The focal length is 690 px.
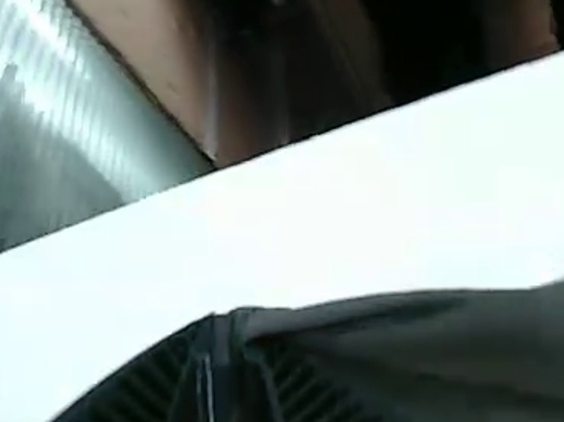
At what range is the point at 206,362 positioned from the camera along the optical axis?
12.2 centimetres

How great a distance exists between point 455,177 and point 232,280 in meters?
0.171

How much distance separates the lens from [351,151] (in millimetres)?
531

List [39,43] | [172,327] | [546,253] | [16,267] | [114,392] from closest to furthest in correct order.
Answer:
[114,392] → [546,253] → [172,327] → [16,267] → [39,43]

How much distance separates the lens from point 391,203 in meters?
0.484

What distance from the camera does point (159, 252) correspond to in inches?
21.50

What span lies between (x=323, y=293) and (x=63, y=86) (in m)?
0.838

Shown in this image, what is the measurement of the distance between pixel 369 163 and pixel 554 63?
0.484 ft

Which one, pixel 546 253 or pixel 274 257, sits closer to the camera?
pixel 546 253

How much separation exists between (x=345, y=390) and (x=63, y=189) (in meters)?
0.999

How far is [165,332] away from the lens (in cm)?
49.3

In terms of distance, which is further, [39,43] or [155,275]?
[39,43]

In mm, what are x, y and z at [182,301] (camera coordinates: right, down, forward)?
(-73, 66, 505)

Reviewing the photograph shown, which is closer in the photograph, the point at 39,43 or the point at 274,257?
the point at 274,257

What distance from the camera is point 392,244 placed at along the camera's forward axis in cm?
46.2

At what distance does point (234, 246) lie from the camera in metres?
0.518

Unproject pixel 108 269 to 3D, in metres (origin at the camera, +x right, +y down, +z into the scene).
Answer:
(-0.141, 0.047, 0.558)

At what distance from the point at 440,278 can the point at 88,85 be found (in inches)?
37.30

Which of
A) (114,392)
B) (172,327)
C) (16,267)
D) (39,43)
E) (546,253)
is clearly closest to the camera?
(114,392)

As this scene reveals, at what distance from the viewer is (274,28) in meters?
2.159

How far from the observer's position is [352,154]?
20.84 inches

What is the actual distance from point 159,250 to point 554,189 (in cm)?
29.2

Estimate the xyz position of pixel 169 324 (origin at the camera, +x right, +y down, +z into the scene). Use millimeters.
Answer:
(-81, 82, 496)
